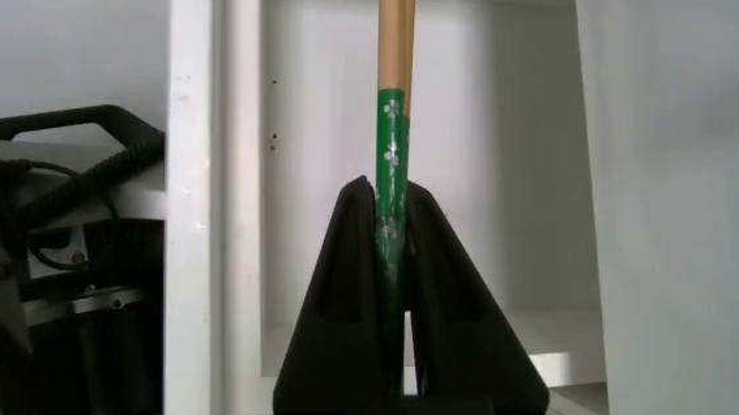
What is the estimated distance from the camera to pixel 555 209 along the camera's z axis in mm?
366

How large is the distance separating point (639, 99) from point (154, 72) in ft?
2.32

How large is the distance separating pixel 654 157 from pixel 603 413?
121 mm

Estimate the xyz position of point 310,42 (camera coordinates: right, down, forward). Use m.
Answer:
(-0.051, -0.139, 0.353)

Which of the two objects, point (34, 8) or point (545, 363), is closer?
point (545, 363)

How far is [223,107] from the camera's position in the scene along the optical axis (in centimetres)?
20.2

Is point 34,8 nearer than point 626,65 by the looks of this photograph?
No

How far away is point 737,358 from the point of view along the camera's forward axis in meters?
0.13

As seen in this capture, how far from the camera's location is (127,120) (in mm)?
475

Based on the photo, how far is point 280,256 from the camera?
0.34 meters

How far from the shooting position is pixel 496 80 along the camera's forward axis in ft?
1.22

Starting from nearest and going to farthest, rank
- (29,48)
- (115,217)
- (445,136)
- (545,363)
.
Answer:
(545,363)
(445,136)
(115,217)
(29,48)

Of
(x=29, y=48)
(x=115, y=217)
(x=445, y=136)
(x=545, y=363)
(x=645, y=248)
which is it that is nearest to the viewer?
(x=645, y=248)

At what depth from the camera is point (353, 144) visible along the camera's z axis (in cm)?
34.8

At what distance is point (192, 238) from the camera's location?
0.555ft

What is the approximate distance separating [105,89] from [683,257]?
776mm

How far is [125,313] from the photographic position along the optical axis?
0.46 metres

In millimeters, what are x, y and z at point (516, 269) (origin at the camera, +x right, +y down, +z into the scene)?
(121, 52, 356)

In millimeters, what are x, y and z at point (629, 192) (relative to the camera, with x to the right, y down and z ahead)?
(103, -6, 170)

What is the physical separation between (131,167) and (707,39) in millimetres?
472

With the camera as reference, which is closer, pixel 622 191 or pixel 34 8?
pixel 622 191

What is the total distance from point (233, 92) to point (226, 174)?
0.04 meters

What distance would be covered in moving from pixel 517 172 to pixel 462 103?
0.08 meters
